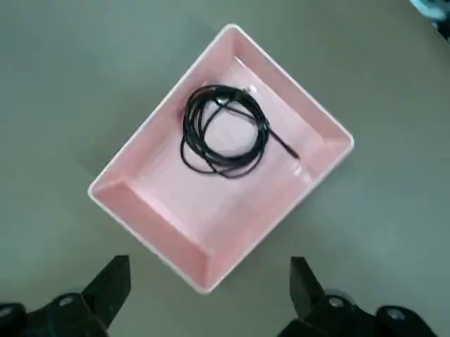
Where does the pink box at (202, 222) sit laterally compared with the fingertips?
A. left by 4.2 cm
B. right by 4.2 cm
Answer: A. left by 4.2 cm
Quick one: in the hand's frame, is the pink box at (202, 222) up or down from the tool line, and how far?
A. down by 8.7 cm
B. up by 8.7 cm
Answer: A. down by 8.7 cm
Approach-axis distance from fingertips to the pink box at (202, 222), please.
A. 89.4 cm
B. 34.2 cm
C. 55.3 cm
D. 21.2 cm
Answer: B. 34.2 cm
